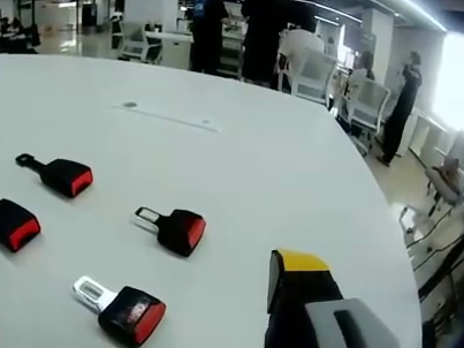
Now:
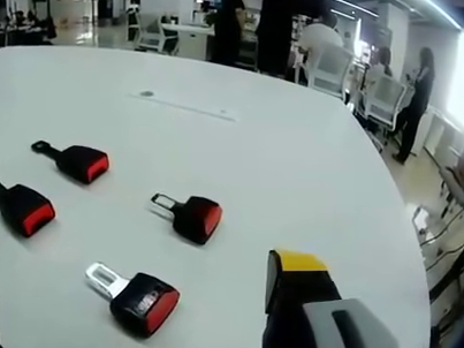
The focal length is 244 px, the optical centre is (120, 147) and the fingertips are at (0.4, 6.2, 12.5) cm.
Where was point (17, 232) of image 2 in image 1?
[4, 246]
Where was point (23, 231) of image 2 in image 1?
[10, 245]
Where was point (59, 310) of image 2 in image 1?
[48, 323]
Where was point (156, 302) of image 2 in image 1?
[143, 314]
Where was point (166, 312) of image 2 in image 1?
[153, 324]
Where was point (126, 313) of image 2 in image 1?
[114, 325]
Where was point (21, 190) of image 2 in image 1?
[6, 205]
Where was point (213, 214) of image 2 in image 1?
[197, 227]
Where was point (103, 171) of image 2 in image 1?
[86, 185]
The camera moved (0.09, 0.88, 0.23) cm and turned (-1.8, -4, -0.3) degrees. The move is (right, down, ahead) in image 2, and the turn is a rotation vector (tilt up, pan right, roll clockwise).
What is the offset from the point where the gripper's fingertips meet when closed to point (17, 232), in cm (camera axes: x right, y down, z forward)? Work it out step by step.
In image 1: (4, 246)
Lens distortion: too large to triangulate
Depth by eye: about 28.2 cm
Right of the camera: about -13.3 cm
Down from the camera: about 10.9 cm
Offset = (right, down, depth) - fingertips = (-13.3, 10.9, 28.2) - (0.4, 6.2, 12.5) = (-13.7, 4.7, 15.7) cm
Between the fingers? no
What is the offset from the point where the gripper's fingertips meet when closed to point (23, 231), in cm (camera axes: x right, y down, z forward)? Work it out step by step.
In image 1: (10, 245)
Lens distortion: too large to triangulate
Depth by eye: about 26.0 cm
Right of the camera: about -11.4 cm
Down from the camera: about 9.8 cm
Offset = (right, down, depth) - fingertips = (-11.4, 9.8, 26.0) - (0.4, 6.2, 12.5) = (-11.8, 3.6, 13.5) cm
Between the fingers? no
